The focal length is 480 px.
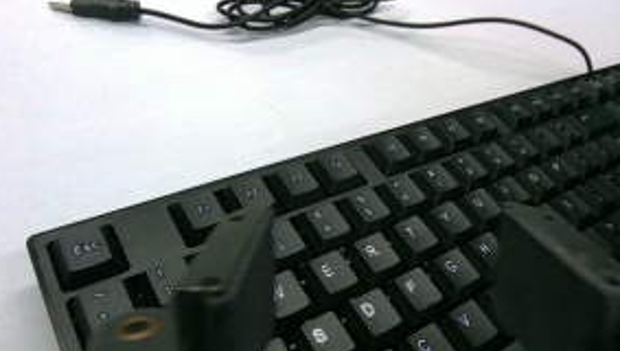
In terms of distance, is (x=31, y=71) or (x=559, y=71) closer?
(x=31, y=71)

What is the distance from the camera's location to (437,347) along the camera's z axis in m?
0.147

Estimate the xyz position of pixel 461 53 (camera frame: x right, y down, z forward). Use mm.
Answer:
(104, -83, 325)

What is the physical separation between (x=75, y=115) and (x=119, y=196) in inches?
2.12

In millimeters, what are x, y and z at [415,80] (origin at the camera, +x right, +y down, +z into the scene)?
(65, -58, 292)

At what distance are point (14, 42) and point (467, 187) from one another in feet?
0.763

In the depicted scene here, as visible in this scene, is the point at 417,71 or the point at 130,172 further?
the point at 417,71

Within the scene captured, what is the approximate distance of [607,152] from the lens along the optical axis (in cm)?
23.5

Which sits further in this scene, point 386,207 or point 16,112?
point 16,112

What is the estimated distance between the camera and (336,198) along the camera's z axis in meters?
0.184

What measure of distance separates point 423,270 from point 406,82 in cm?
15.0

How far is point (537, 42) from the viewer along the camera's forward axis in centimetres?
35.8

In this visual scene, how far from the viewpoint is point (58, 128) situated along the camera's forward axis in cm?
21.6

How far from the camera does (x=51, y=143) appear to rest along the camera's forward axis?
20.9 centimetres

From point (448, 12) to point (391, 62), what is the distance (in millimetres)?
100

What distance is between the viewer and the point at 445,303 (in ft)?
0.526

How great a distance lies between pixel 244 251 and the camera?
8.3 centimetres

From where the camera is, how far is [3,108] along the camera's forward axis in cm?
22.0

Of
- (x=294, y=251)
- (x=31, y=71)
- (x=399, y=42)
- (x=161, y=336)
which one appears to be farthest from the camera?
(x=399, y=42)

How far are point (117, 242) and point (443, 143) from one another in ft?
0.473

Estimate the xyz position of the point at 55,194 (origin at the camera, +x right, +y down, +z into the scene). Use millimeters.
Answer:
(-98, 8, 191)

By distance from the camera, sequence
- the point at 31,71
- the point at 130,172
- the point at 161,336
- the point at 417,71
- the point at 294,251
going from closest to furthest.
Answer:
1. the point at 161,336
2. the point at 294,251
3. the point at 130,172
4. the point at 31,71
5. the point at 417,71

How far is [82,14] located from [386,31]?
0.605 feet
